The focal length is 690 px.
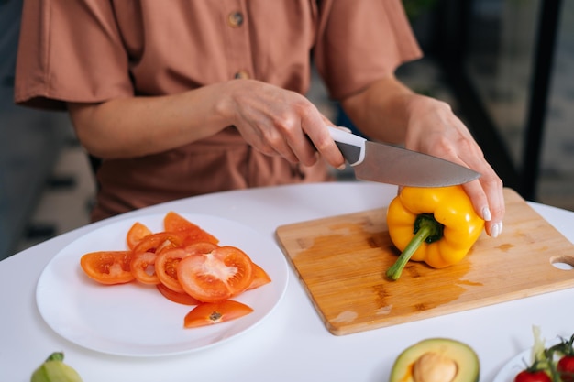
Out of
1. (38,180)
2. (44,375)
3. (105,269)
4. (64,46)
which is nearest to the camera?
(44,375)

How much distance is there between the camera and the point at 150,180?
4.54 ft

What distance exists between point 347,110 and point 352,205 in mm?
359

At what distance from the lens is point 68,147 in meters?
3.18

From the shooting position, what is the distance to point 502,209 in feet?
3.27

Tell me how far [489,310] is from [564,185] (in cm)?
179

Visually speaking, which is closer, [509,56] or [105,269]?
[105,269]

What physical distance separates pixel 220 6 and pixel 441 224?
0.60 metres

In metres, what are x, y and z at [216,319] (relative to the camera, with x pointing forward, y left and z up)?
(0.89, 0.09, -0.17)

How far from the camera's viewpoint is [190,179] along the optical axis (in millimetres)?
1391

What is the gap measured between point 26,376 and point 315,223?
1.62 ft

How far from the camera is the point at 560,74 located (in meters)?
2.41

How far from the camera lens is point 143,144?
4.15 ft

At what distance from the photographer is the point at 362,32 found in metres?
1.43

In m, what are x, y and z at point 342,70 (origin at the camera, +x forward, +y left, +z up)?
(1.45, -0.12, 0.25)

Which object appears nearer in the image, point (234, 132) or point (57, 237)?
point (57, 237)

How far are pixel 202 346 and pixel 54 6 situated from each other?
2.34 ft

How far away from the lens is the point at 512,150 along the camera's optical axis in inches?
113

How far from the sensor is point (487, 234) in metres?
1.03

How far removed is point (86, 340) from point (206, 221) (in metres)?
0.31

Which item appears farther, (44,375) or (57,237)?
(57,237)

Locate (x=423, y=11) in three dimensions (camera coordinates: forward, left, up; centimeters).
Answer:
(393, -78, 103)

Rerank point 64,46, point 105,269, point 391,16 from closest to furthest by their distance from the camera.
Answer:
point 105,269, point 64,46, point 391,16
